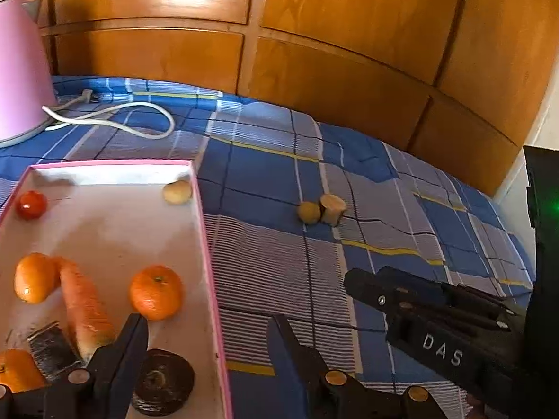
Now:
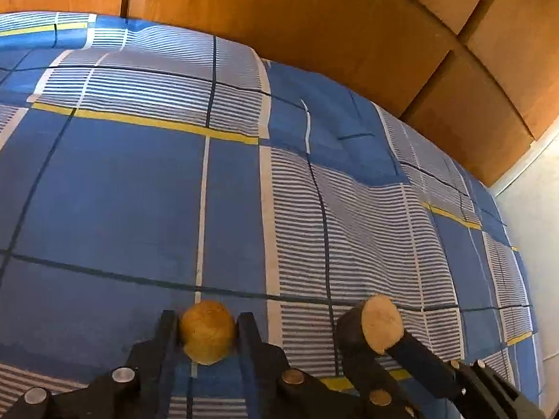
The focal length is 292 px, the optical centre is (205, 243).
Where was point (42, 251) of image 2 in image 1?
[239, 187]
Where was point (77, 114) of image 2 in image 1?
[234, 143]
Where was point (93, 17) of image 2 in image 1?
[220, 93]
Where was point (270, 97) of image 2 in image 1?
[322, 141]
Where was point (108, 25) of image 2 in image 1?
[229, 99]
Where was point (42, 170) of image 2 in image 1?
[228, 162]
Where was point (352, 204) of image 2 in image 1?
[366, 189]
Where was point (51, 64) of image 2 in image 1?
[210, 118]
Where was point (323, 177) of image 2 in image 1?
[351, 176]
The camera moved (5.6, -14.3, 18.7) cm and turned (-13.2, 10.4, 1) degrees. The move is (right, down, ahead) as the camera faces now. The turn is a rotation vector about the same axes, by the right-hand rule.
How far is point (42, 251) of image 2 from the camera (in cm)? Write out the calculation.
Match in image 1: (239, 187)
Lens distortion: too large to triangulate
Depth ≈ 12.4 cm
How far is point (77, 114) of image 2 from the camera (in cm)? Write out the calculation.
Match in image 1: (234, 143)
Lens distortion: too large to triangulate
Depth ≈ 17.0 cm
